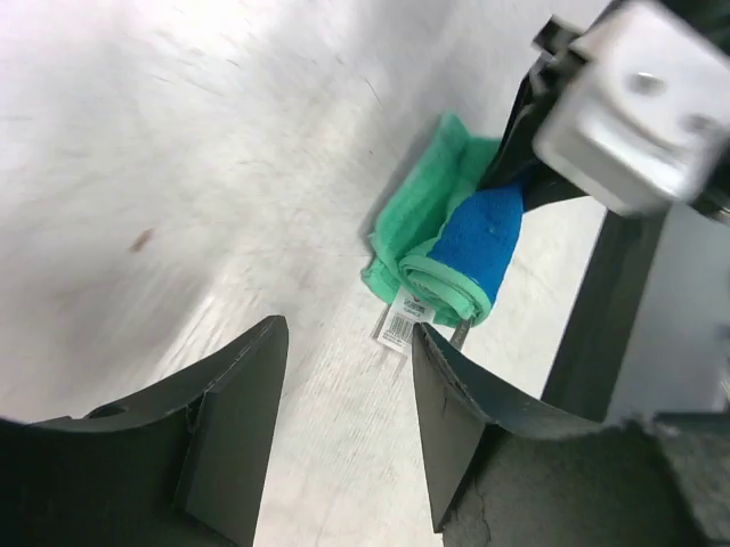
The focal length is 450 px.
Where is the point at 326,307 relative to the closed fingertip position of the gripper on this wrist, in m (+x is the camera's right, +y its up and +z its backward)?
(-0.016, 0.001, -0.110)

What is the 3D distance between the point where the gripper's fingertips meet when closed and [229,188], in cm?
11.2

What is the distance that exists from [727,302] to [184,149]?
887 millimetres

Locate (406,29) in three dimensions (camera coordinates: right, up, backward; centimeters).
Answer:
(2.8, 16.0, -28.5)

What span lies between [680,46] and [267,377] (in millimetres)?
151

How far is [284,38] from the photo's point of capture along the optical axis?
0.23 m

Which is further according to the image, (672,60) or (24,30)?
(24,30)

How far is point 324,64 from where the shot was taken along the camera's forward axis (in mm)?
250

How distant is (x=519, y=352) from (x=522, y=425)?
33.4 cm

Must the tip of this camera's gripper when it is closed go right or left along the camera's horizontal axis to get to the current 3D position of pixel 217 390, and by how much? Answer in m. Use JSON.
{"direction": "left", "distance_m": 0.023}

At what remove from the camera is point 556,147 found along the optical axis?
141mm

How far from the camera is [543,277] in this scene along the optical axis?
0.40 m

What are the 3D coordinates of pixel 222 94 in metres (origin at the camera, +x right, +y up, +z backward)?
(-0.068, 0.090, -0.216)

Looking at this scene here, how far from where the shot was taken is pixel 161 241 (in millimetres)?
202

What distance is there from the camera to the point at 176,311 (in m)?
0.21

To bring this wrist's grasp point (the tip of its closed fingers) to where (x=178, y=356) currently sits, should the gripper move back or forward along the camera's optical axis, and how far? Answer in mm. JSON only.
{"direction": "forward", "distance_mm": 60}

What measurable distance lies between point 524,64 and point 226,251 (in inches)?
11.53

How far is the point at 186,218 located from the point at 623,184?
0.582 ft

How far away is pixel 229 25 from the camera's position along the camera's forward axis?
216mm

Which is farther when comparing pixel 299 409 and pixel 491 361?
pixel 491 361

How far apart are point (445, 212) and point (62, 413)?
23.0 centimetres

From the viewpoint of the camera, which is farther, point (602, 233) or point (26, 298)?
point (602, 233)

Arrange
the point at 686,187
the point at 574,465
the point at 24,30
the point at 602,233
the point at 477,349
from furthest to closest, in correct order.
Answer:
the point at 602,233
the point at 477,349
the point at 24,30
the point at 686,187
the point at 574,465

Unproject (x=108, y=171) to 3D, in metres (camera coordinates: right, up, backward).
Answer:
(-0.107, 0.045, -0.188)

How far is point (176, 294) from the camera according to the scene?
207mm

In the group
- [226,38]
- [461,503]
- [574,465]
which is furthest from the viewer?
[226,38]

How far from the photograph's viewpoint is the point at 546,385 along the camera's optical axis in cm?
40.9
